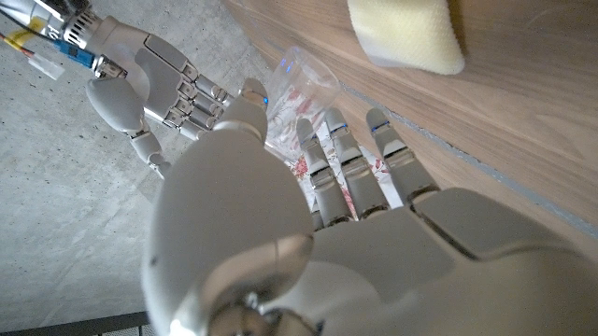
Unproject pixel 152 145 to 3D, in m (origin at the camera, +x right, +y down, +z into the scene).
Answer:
(-0.159, -0.029, 0.233)

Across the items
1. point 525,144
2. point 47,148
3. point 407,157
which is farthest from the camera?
point 47,148

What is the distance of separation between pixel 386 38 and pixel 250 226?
0.554ft

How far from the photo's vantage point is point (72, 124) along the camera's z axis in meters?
0.63

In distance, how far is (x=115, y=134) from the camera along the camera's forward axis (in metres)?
0.70

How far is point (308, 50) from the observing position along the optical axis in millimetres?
371

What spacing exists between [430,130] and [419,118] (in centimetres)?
1.9

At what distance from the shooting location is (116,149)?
72.7 centimetres

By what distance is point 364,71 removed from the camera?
0.27 m

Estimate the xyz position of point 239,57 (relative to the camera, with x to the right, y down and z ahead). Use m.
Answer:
(-0.202, -0.394, 0.766)

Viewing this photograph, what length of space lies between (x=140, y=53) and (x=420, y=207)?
1.048 feet

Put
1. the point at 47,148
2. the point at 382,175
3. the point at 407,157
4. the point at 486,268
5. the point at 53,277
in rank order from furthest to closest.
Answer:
1. the point at 53,277
2. the point at 47,148
3. the point at 382,175
4. the point at 407,157
5. the point at 486,268

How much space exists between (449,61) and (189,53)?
75.7 centimetres

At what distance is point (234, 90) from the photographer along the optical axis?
821 millimetres

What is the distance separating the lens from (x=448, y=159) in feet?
0.89

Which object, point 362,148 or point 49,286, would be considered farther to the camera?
point 49,286

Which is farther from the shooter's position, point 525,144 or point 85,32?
point 85,32

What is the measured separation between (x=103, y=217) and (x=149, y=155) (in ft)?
2.90

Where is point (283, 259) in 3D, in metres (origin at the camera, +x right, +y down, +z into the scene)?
(-0.002, 0.017, 0.046)

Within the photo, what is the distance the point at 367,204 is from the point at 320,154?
4.6 centimetres

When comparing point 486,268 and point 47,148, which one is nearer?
point 486,268

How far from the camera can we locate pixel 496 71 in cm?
13.6

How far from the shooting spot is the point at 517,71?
126 millimetres
